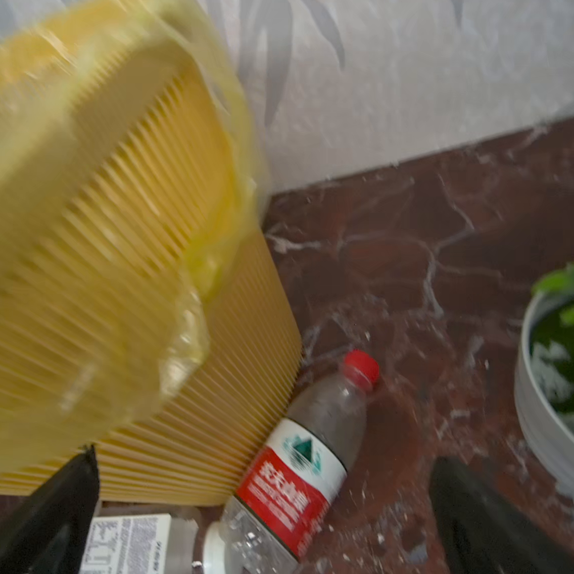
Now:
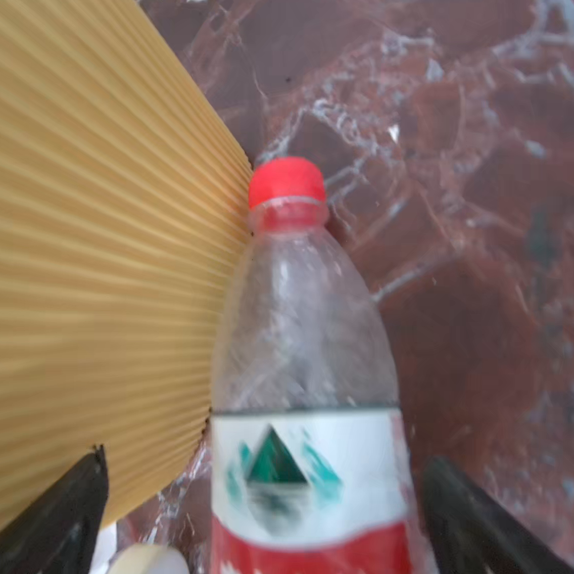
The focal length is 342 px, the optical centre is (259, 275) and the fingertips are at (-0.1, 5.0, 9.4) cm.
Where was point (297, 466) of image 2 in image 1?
[311, 454]
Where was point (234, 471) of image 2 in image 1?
[289, 440]
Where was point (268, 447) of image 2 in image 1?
[307, 442]
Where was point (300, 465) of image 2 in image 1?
[312, 455]
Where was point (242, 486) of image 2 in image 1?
[289, 447]
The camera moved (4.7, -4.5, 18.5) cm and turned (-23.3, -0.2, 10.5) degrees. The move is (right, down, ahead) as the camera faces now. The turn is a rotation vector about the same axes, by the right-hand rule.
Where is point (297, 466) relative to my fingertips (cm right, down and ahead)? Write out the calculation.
In image 1: (311, 454)
Lens distortion: small, but non-square pixels can throw off triangulation
Depth ≈ 8.6 cm
Right of the camera ≈ 1.0 cm
Down from the camera ≈ 4.5 cm
From the fingertips = (right, down, depth) - fingertips = (1.0, 4.5, 8.6) - (-0.1, 5.0, 9.4) = (1.1, -0.5, -0.8) cm
Is that point where the fingertips would close? yes
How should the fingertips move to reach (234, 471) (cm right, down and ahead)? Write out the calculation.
In image 1: (289, 440)
Lens distortion: small, but non-square pixels can throw off triangulation
Depth ≈ 9.2 cm
Right of the camera ≈ -0.7 cm
Down from the camera ≈ 4.9 cm
From the fingertips = (right, down, depth) - fingertips = (-0.7, 4.9, 9.2) - (-0.1, 5.0, 9.4) = (-0.6, -0.1, -0.2) cm
Is that point where the fingertips would close? yes
